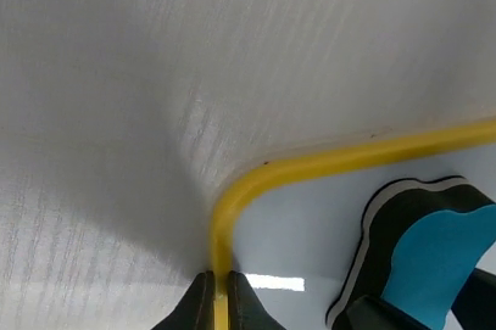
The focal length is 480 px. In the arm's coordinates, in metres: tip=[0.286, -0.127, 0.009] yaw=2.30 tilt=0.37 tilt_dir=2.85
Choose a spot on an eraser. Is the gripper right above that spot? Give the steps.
Eraser: pixel (427, 267)
Going straight down, the gripper lands at: (219, 279)
Gap right in the picture ≈ 0.062 m
Gap up in the picture ≈ 0.002 m
Picture right, in the arm's axes = (cos(yaw), sin(yaw)) = (cos(2.30), sin(2.30)) = (-0.666, 0.746)
Picture up, in the arm's axes = (-sin(yaw), cos(yaw)) = (-0.746, -0.666)
Move = gap right * picture right + gap up * picture up = 0.062 * (-0.666, 0.746) + 0.002 * (-0.746, -0.666) = (-0.043, 0.045) m
Goal = tip + move = (0.286, -0.127) + (-0.043, 0.045) = (0.243, -0.082) m
Length of the move = sqrt((-0.043)^2 + 0.045^2) = 0.062 m
Lined up (within 0.02 m)? 0.062 >= 0.02, so no
